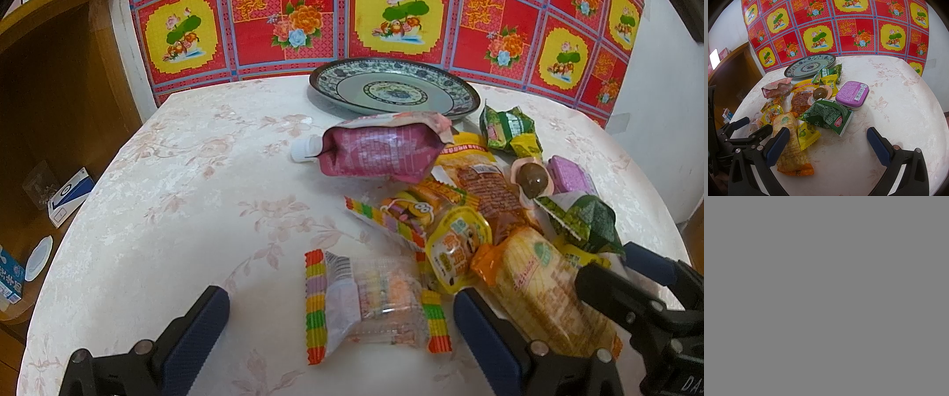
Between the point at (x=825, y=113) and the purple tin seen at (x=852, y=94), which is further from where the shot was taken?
Depth comparison of the purple tin seen at (x=852, y=94) and the point at (x=825, y=113): the farther is the purple tin seen at (x=852, y=94).
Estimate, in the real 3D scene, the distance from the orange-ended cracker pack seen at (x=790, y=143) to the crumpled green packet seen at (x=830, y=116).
The distance from the orange-ended cracker pack seen at (x=790, y=143) to the crumpled green packet seen at (x=830, y=116) is 0.062 metres.
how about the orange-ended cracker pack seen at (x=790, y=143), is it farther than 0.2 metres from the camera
No
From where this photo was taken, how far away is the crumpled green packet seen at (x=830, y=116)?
Measured from the camera, the crumpled green packet seen at (x=830, y=116) is 0.110 metres away.
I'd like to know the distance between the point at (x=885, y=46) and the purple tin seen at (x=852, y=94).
The distance from the point at (x=885, y=46) to the purple tin seen at (x=852, y=94) is 0.292 metres.
